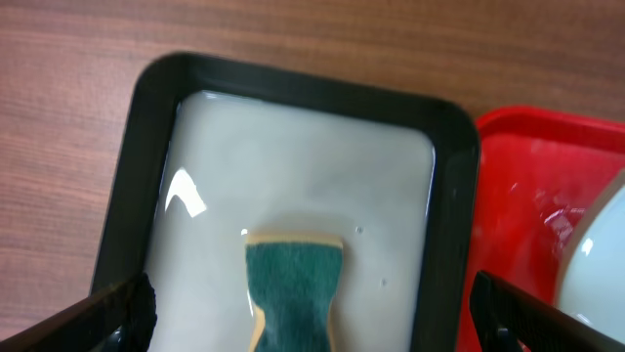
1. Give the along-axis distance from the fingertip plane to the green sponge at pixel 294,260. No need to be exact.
Around 64 millimeters.
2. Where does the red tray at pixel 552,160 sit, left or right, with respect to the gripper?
Right.
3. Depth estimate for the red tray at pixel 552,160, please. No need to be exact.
Around 214 millimeters.
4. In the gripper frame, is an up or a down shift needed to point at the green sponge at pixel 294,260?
Down.
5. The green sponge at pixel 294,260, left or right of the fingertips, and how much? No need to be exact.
10 millimeters left.
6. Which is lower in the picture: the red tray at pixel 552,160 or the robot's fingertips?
The robot's fingertips.
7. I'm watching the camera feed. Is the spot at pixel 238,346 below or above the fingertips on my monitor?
Below.
